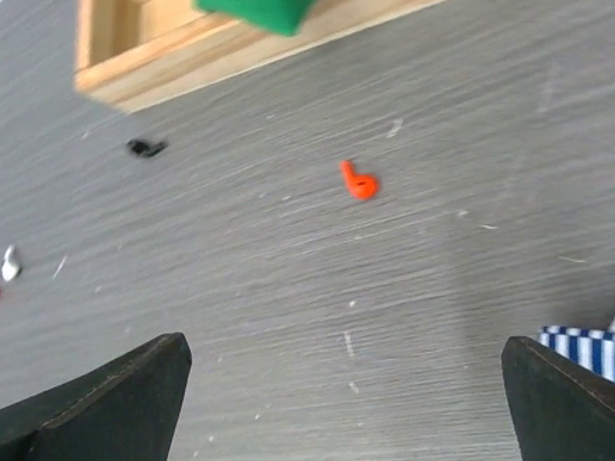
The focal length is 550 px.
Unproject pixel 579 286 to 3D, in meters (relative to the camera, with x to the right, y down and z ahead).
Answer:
(0.137, 0.028, 0.266)

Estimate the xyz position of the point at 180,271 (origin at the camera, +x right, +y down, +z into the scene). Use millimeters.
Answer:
(-97, 32, 428)

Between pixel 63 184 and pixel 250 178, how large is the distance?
0.226m

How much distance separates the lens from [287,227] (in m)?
0.377

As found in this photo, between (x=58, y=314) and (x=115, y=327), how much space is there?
0.081 metres

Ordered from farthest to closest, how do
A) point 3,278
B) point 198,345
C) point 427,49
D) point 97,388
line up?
1. point 3,278
2. point 198,345
3. point 427,49
4. point 97,388

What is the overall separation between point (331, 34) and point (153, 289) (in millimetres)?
232

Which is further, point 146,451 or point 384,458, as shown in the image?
point 384,458

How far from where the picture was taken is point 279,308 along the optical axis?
0.368 meters

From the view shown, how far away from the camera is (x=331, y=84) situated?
379mm

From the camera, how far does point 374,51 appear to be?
1.193 ft

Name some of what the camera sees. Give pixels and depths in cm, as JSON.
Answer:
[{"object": "lone red earbud", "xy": [359, 185], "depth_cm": 34.2}]

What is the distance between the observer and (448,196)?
31.6 cm

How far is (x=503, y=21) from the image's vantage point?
317 millimetres

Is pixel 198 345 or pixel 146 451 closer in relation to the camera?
pixel 146 451

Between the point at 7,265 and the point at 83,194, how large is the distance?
113 millimetres

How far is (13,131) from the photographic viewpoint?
0.600 meters

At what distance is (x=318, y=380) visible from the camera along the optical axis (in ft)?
1.119
